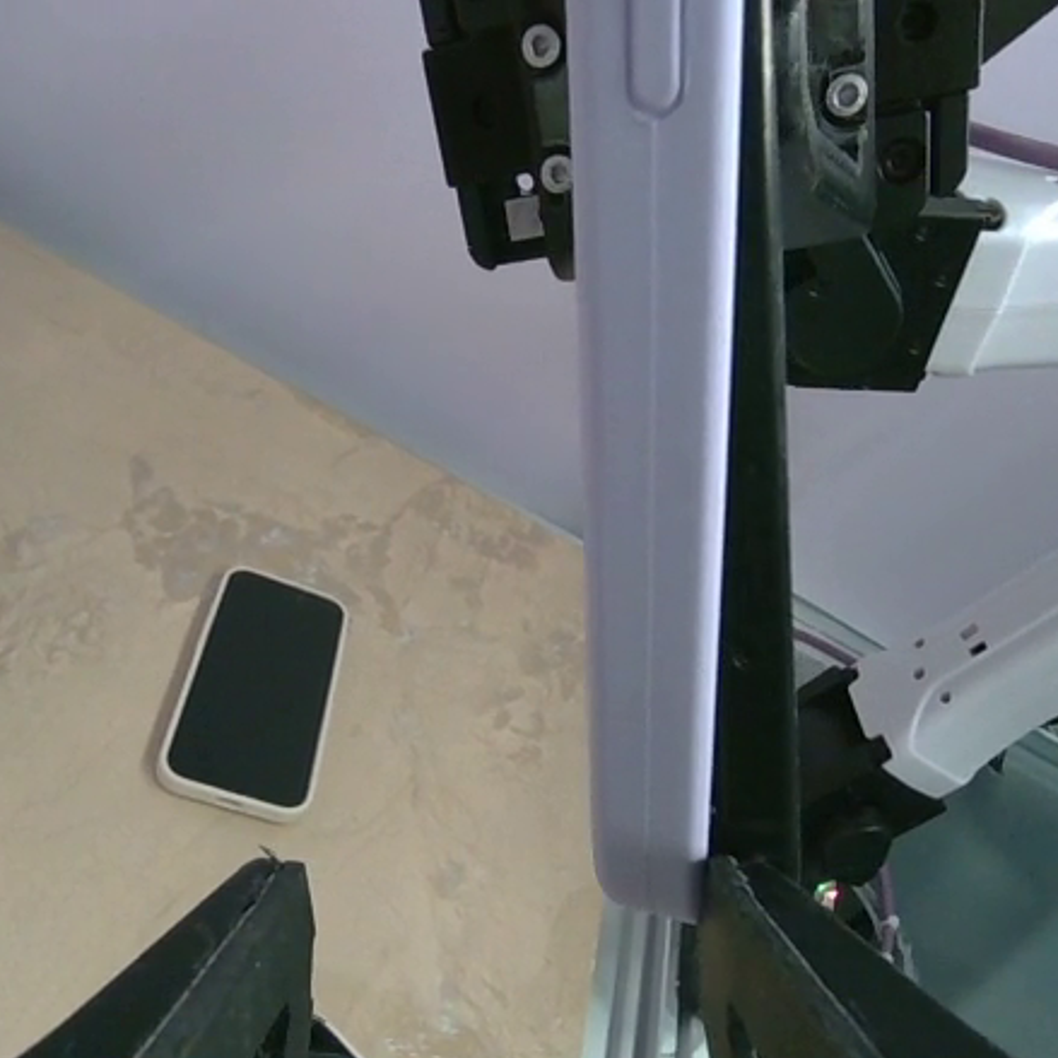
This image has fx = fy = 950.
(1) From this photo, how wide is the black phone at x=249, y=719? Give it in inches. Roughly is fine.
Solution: About 3 in, judging by the image.
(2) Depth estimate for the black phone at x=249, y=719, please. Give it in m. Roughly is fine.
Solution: I'd estimate 0.47 m.
